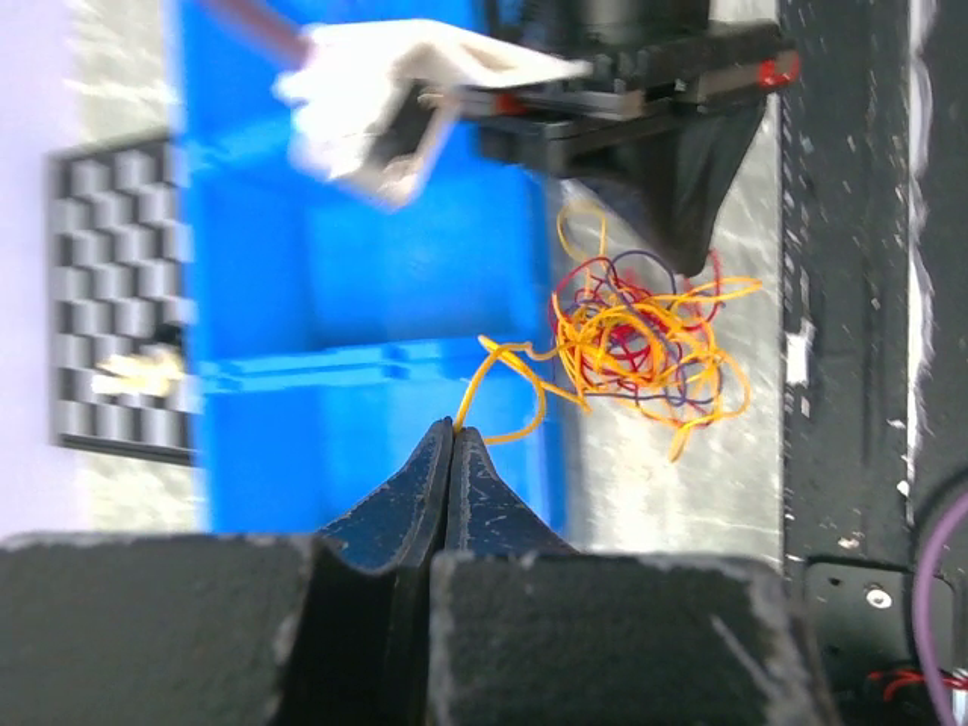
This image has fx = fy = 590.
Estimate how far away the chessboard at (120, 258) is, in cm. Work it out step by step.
True span ≈ 31.5 cm
Edges: (119, 143), (124, 456)
Apparent span = √((124 - 119)² + (456 - 143)²) = 313 px
Depth = focal length · true span / apparent span = 590 · 31.5 / 313 = 59.4 cm
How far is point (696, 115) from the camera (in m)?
0.19
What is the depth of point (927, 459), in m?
0.32
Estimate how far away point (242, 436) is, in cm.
43.3
